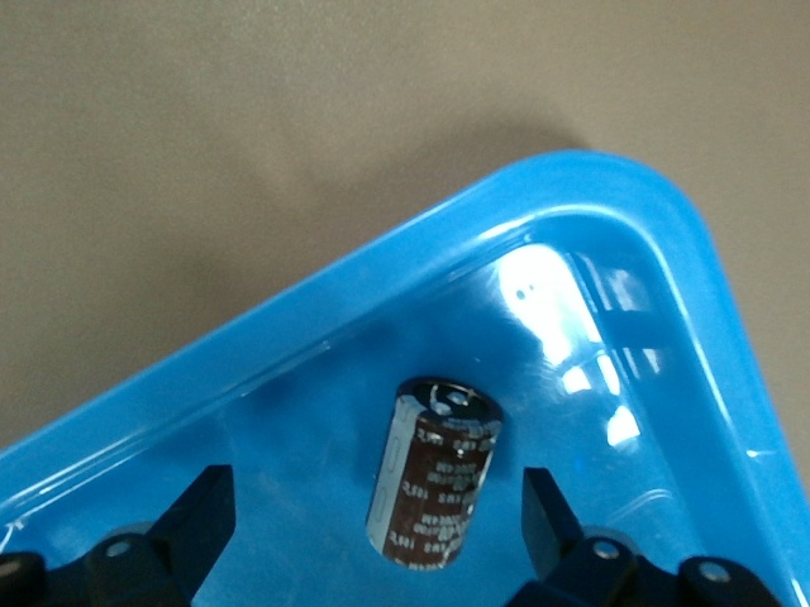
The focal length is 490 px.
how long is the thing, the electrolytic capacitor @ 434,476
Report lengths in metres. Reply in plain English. Judging from the image, the electrolytic capacitor @ 434,476 is about 0.052 m long.
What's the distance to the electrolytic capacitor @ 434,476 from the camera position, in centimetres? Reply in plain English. The range from the camera to the electrolytic capacitor @ 434,476 is 12.5 cm.
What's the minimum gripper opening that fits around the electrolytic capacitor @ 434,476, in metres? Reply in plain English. The real width of the electrolytic capacitor @ 434,476 is roughly 0.027 m.
